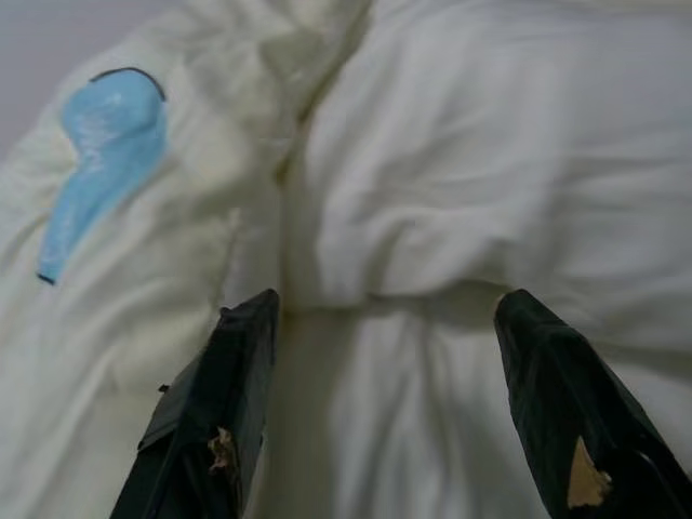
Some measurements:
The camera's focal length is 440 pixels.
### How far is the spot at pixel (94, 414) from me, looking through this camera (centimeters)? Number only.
13.2

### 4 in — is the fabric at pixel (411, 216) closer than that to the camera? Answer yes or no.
No

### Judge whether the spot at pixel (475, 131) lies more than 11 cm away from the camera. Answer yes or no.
Yes

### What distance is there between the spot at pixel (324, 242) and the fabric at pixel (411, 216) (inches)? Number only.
1.6

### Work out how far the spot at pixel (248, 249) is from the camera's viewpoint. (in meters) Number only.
0.175

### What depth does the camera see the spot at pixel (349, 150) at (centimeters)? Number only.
18.6

